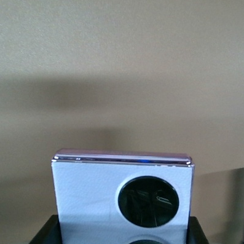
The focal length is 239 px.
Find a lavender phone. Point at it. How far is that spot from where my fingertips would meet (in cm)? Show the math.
Where the fingertips would meet: pixel (124, 224), depth ≈ 16.4 cm
Lavender phone: pixel (123, 212), depth ≈ 12.5 cm
Forward = object depth − fingertip depth = 12.5 − 16.4 = -3.9 cm
Right of the fingertips ≈ 0.2 cm
Down from the fingertips ≈ -2.1 cm
Total distance = √(forward² + right² + down²) = √((-3.9)² + 0.2² + (-2.1)²) = 4.4 cm
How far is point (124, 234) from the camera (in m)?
0.130
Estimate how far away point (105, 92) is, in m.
0.240
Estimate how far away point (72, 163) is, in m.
0.121
